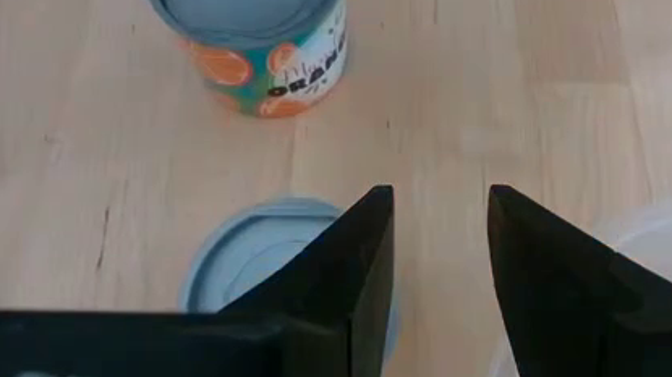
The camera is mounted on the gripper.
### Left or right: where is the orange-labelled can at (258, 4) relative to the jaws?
left

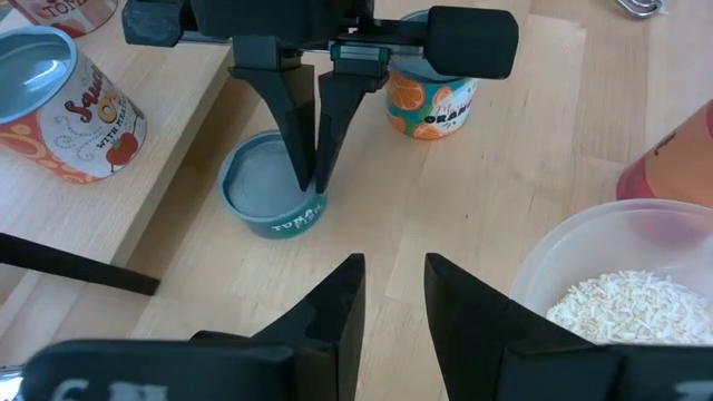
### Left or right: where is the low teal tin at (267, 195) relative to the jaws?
left

